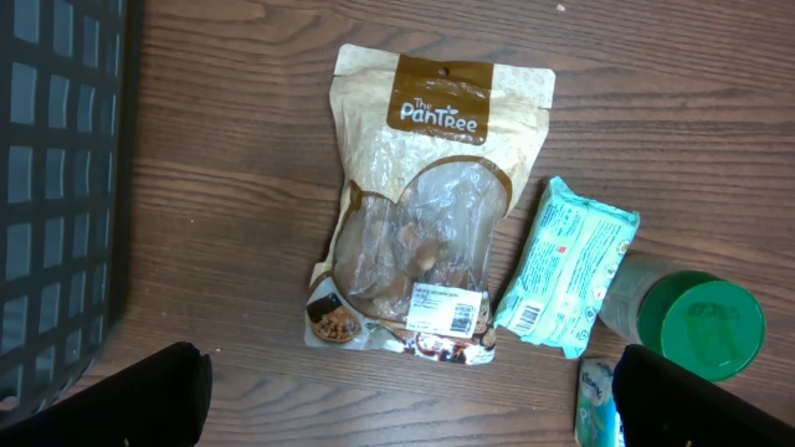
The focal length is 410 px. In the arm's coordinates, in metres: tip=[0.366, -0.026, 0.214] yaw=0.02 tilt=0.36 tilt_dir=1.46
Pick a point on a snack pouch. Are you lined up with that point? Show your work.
Snack pouch: at (442, 122)
Spot straight below the gripper: (385, 245)
Error right in the picture ≈ 0.039 m
Error up in the picture ≈ 0.086 m
Picture right, in the arm's axes = (cos(yaw), sin(yaw)) = (cos(0.02), sin(0.02)) = (1.000, 0.020)
Picture up, in the arm's axes = (-sin(yaw), cos(yaw)) = (-0.020, 1.000)
Move = error right × picture right + error up × picture up = 0.039 × (1.000, 0.020) + 0.086 × (-0.020, 1.000) = (0.037, 0.087) m
Goal = tip + move = (0.366, -0.026) + (0.037, 0.087) = (0.403, 0.061) m
Distance to move = √(0.037² + 0.087²) = 0.095 m
Lined up (within 0.02 m)? 0.095 ≥ 0.02, so no
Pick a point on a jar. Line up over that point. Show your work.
Jar: at (677, 311)
Spot straight below the gripper: (385, 245)
Error right in the picture ≈ 0.176 m
Error up in the picture ≈ -0.032 m
Picture right, in the arm's axes = (cos(yaw), sin(yaw)) = (cos(0.02), sin(0.02)) = (1.000, 0.020)
Picture up, in the arm's axes = (-sin(yaw), cos(yaw)) = (-0.020, 1.000)
Move = error right × picture right + error up × picture up = 0.176 × (1.000, 0.020) + (-0.032) × (-0.020, 1.000) = (0.177, -0.028) m
Goal = tip + move = (0.366, -0.026) + (0.177, -0.028) = (0.543, -0.054) m
Distance to move = √(0.177² + (-0.028)²) = 0.179 m
Lined up before moving (within 0.02 m)? 0.179 ≥ 0.02, so no
